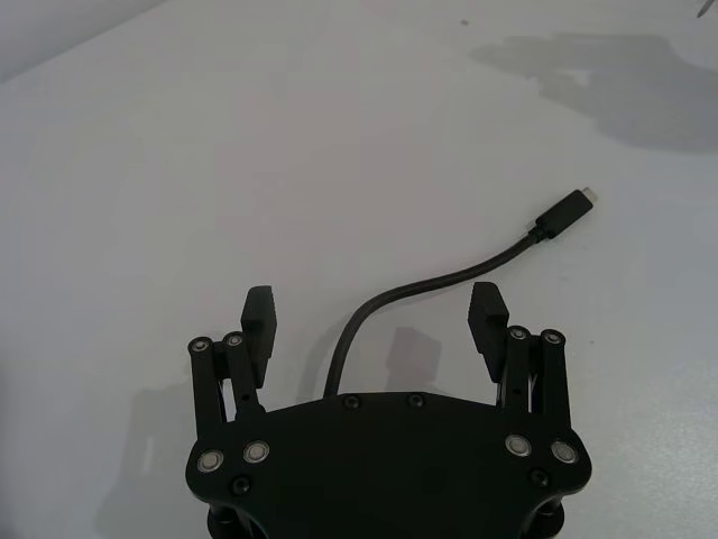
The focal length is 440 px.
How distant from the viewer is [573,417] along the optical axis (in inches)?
6.72

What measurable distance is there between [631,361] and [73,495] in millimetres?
220

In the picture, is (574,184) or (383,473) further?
(574,184)

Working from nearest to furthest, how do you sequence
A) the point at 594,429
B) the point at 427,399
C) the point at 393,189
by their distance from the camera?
the point at 427,399 → the point at 594,429 → the point at 393,189

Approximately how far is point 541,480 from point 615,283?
5.30 inches

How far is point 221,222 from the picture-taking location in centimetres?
21.5

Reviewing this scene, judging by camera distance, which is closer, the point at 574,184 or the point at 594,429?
the point at 594,429

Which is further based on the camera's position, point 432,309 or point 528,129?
point 528,129

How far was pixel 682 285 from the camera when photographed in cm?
19.7

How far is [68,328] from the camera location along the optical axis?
188 millimetres

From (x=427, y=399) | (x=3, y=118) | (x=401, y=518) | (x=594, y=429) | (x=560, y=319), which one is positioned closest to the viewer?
(x=401, y=518)

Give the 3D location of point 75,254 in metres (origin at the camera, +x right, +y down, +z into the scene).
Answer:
(-0.135, -0.004, 0.207)

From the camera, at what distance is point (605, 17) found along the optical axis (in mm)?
290

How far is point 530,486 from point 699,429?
0.125m

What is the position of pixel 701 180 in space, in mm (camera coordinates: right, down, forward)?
(175, -42, 225)

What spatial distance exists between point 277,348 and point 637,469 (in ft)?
0.476

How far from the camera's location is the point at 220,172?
0.758ft

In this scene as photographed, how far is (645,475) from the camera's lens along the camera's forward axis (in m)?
0.161

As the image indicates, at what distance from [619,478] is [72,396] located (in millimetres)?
212

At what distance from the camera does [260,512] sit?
86 mm

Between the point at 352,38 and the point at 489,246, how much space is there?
0.171 m

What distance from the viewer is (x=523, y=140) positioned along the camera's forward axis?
0.239 m

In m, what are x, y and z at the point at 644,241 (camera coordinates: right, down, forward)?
(0.135, -0.010, 0.208)
